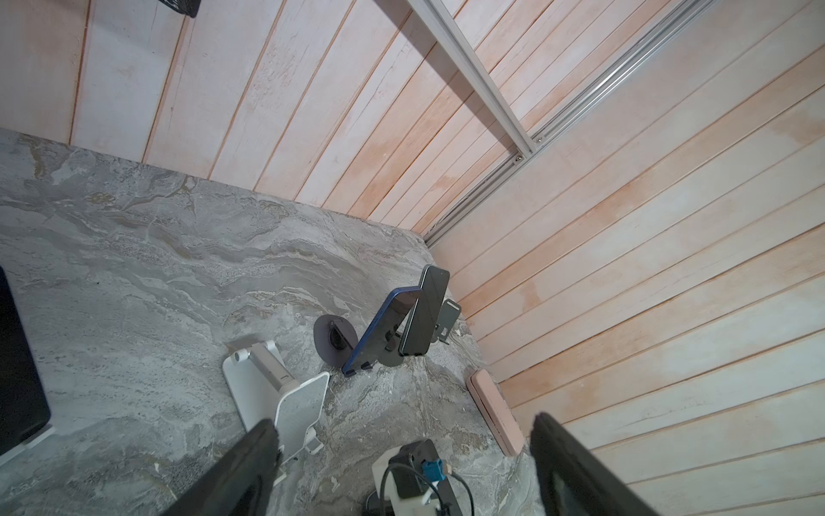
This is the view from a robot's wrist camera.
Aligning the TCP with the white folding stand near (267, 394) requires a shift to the left.
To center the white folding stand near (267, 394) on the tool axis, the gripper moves 6 inches left and 7 inches down.
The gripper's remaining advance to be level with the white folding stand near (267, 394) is 7 inches.
